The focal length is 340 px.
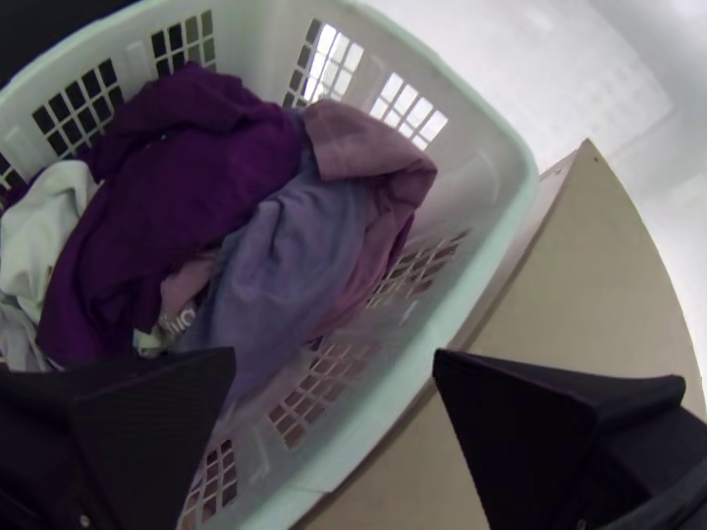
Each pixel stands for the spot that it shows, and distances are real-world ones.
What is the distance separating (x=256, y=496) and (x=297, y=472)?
0.098 ft

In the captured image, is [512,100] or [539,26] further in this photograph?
[512,100]

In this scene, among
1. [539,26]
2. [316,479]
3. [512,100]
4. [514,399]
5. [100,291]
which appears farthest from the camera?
[512,100]

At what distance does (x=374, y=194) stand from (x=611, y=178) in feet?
1.00

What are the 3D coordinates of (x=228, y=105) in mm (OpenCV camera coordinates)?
(-109, -143, 263)

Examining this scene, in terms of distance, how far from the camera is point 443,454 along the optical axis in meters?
0.17

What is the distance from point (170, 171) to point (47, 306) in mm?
159

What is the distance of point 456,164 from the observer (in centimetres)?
33.7

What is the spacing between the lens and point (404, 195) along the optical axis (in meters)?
0.33

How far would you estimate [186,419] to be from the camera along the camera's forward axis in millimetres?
71

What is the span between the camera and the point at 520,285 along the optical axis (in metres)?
0.22

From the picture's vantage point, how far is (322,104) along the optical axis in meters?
0.33

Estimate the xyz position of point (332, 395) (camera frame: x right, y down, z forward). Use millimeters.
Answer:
(-13, 82, 203)

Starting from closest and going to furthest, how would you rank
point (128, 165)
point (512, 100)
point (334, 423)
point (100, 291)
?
point (334, 423), point (100, 291), point (128, 165), point (512, 100)

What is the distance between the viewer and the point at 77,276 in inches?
8.26

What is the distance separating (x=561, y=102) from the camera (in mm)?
370

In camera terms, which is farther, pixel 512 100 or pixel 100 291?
pixel 512 100

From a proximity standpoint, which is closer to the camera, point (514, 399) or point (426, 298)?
point (514, 399)

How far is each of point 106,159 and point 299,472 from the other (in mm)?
325

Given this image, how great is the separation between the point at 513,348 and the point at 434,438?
0.267ft

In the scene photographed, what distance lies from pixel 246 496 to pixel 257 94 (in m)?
0.47

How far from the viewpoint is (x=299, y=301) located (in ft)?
0.86

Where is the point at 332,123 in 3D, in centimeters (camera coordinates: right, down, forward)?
(-2.0, -14.1, 31.6)
